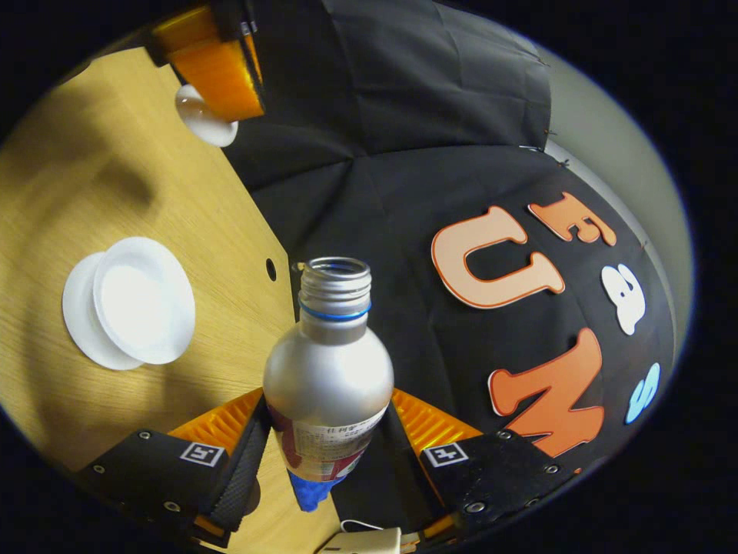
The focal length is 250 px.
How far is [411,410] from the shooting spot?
108 millimetres

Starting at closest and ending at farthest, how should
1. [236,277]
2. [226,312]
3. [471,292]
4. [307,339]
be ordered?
[307,339] → [226,312] → [236,277] → [471,292]

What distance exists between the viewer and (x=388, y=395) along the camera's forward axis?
0.319 feet

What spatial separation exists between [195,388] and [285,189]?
0.699 meters

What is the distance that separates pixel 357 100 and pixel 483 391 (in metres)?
0.957

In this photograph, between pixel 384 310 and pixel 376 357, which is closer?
pixel 376 357

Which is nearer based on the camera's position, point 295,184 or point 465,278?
point 465,278

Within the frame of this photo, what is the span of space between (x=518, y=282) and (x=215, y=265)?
0.580 meters

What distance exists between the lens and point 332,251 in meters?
0.641

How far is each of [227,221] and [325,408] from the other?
1.331ft

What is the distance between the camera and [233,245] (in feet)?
1.215

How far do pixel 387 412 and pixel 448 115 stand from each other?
101.4 centimetres

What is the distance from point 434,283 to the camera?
534 mm

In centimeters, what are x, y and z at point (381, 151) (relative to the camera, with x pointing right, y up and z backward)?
(6.4, 50.1, -77.7)

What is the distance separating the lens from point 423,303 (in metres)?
0.513

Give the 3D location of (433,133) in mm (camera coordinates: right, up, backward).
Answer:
(264, 594, -754)

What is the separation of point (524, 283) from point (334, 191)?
607mm

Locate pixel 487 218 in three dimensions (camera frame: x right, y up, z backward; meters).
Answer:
(0.340, 0.185, -0.625)

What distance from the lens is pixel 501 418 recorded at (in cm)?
32.7

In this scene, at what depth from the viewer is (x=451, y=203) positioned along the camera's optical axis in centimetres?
67.1

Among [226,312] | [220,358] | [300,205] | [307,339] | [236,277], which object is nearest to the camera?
[307,339]

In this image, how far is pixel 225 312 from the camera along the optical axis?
0.956ft

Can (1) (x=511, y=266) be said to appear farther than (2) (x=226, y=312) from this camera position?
Yes
